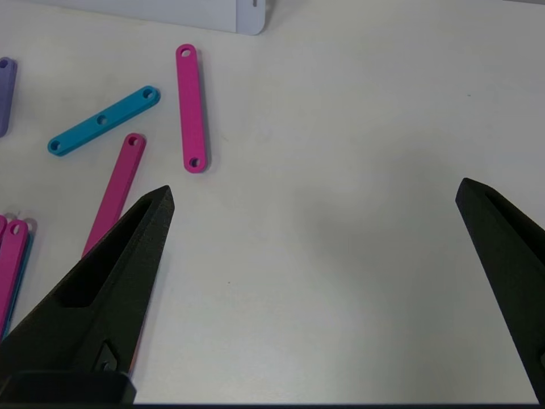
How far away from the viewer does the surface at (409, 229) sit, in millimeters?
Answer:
300 mm
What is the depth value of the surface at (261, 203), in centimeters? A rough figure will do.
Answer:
32 cm
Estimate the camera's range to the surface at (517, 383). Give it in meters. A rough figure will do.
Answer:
0.26 m
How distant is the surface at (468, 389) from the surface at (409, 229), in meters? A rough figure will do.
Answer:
0.13 m
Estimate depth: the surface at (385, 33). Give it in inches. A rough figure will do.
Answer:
14 in
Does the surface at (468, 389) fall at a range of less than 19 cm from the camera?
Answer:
No
